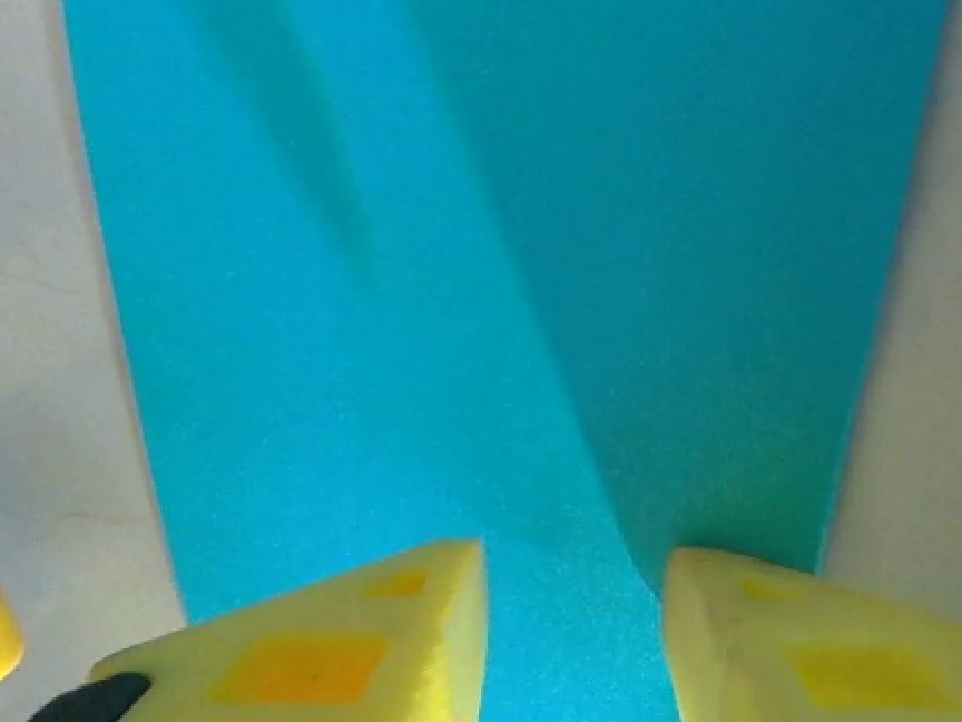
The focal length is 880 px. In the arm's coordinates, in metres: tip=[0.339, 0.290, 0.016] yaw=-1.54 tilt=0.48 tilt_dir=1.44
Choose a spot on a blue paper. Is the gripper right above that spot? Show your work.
Blue paper: at (506, 59)
Where the gripper would land: (597, 575)
Gap right in the image: about -0.009 m
Gap up in the image: about 0.054 m
Image right, in the arm's axes = (cos(yaw), sin(yaw)) = (cos(-1.54), sin(-1.54)) = (0.031, -1.000)
Image up, in the arm's axes = (-sin(yaw), cos(yaw)) = (1.000, 0.031)
Move = gap right * image right + gap up * image up = -0.009 * (0.031, -1.000) + 0.054 * (1.000, 0.031) = (0.054, 0.011) m
New position = tip + move = (0.339, 0.290) + (0.054, 0.011) = (0.393, 0.301) m
Distance to move = sqrt(0.054^2 + 0.011^2) = 0.055 m
Lined up (within 0.02 m)? 0.055 >= 0.02, so no
